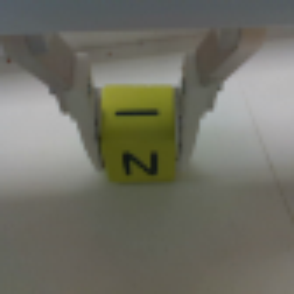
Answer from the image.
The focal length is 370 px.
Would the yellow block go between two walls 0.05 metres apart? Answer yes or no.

Yes

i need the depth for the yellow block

Depth: 0.170 metres.

